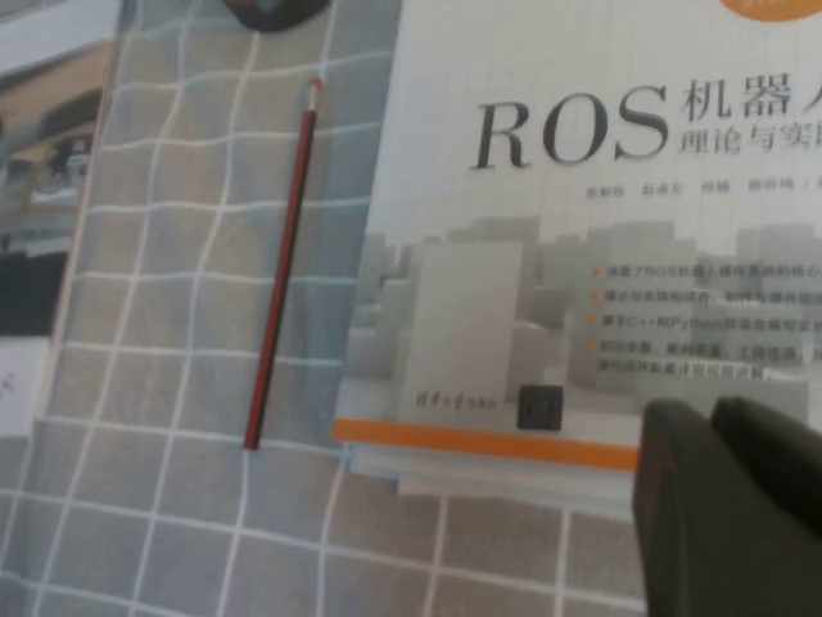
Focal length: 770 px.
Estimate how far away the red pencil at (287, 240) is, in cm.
38.7
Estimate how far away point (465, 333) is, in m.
0.278
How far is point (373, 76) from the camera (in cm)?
38.4
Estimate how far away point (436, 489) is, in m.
0.305
